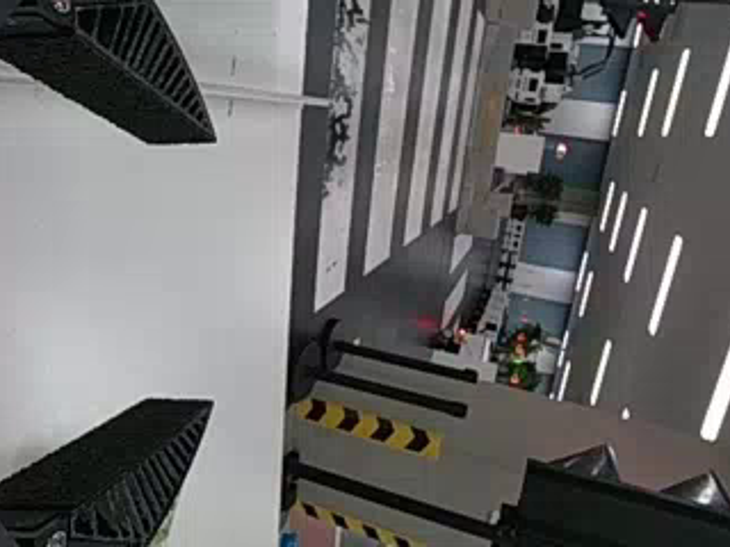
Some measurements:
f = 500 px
Out of point (354, 368) and point (696, 78), which one is the farther away?
[A] point (354, 368) [B] point (696, 78)
[B] point (696, 78)
Estimate depth: point (87, 206).
[A] 1.12 metres [B] 2.02 metres [C] 0.35 metres [D] 0.63 metres
[C] 0.35 metres
How far away from the viewer does point (507, 365) sit?
[A] 10.49 metres [B] 15.00 metres [C] 21.46 metres [D] 30.69 metres
[A] 10.49 metres
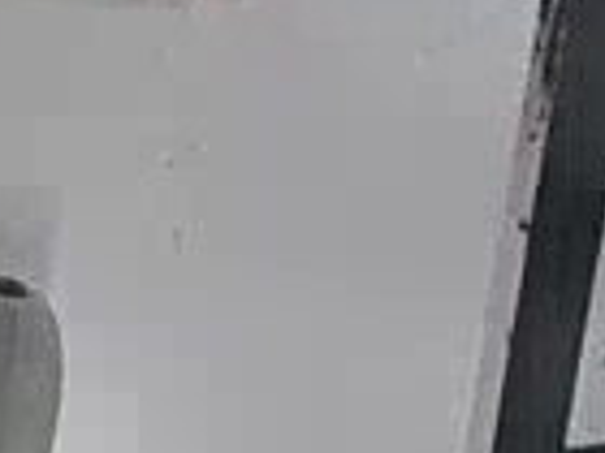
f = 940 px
Out of point (434, 394) and point (542, 420), which one is the farther away?
[A] point (434, 394) [B] point (542, 420)
[B] point (542, 420)
Estimate depth: point (533, 265).
[A] 1.04 metres [B] 2.09 metres
[B] 2.09 metres
How far away from the viewer does point (550, 187) sit?
[A] 3.60 metres [B] 2.10 metres [C] 6.19 metres
[B] 2.10 metres
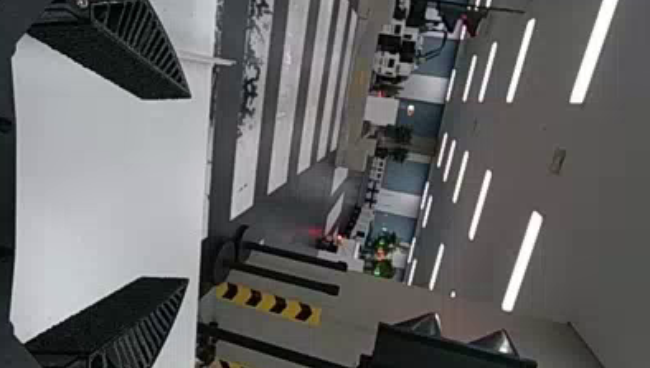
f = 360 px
Out of point (550, 18) and point (413, 218), which one is the farther away?
[A] point (413, 218) [B] point (550, 18)
[A] point (413, 218)
Estimate depth: point (86, 89).
[A] 0.38 metres [B] 0.57 metres [C] 0.17 metres [D] 0.25 metres
[A] 0.38 metres
How far away from the viewer does point (517, 221) sit?
[A] 4.40 metres [B] 2.52 metres [C] 1.44 metres
[A] 4.40 metres
